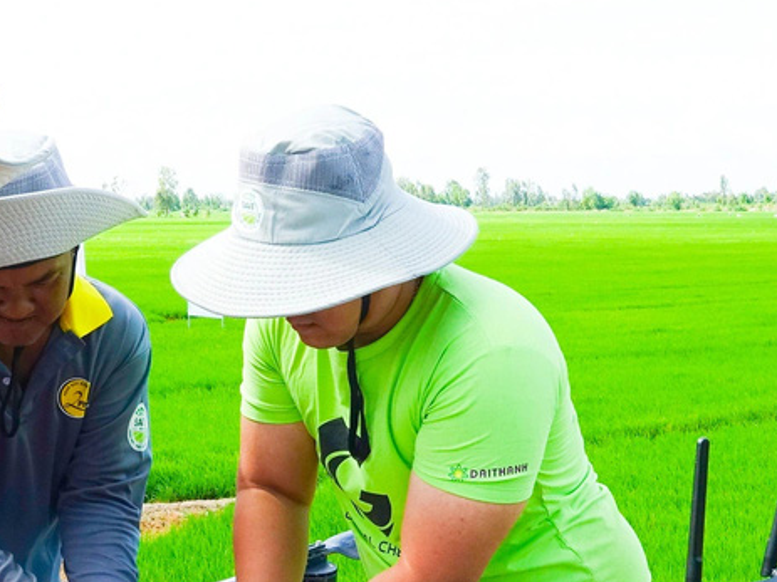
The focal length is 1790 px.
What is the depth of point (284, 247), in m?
2.022
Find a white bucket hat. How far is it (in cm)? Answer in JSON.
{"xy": [319, 223], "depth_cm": 200.3}
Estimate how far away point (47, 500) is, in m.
2.619
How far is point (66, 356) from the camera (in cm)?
248.9
